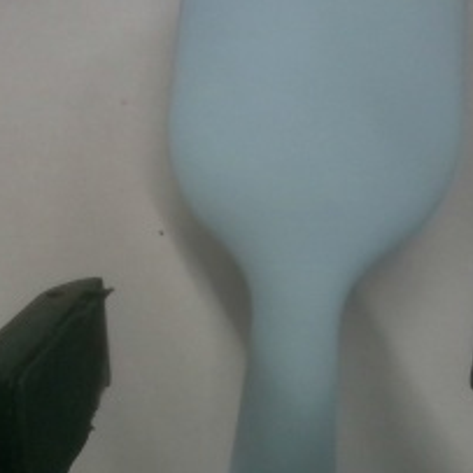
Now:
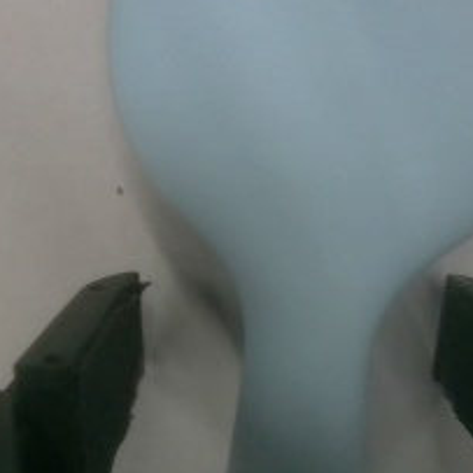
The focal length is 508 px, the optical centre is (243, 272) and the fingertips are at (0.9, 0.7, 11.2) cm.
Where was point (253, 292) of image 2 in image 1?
[259, 280]
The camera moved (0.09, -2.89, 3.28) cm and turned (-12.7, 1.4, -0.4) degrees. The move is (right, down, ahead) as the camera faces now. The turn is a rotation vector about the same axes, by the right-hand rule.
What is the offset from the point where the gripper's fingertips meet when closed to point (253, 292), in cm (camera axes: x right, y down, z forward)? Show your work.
Same point in image 1: (259, 280)
Lens distortion: small
With the camera's turn undone = (259, 280) rotated by (12.7, -1.4, 0.4) degrees = (247, 166)
Parallax in y = 166 - 292 = -126 px
Pixels from centre = 166 - 272 = -106 px
Depth = (focal length * move down - pixels from centre * move ahead) / parallax = (508 * (-2.89) - (-106) * 3.28) / (-126) = (-1468.12 - (-347.68)) / (-126) = -1120.44 / (-126) = 8.9 cm
Right of the camera = (x - centre x) * depth / focal length = (253 - 243) * 8.9 / 508 = 0.2 cm
Down from the camera = (y - centre y) * depth / focal length = (292 - 272) * 8.9 / 508 = 0.4 cm
Offset = (right, down, depth) - fingertips = (0.2, 0.4, 8.9) - (0.9, 0.7, 11.2) = (-0.7, -0.3, -2.3) cm
Between the fingers? maybe
